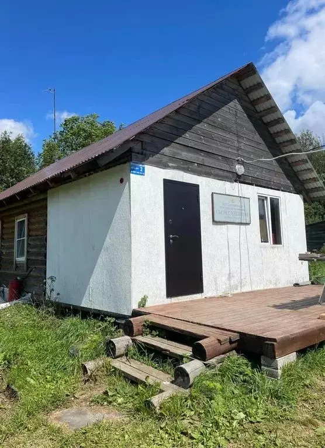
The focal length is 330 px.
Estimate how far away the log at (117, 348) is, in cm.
435.9
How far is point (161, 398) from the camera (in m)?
3.08
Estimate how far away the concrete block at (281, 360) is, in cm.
349.7
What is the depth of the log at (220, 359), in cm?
359.0
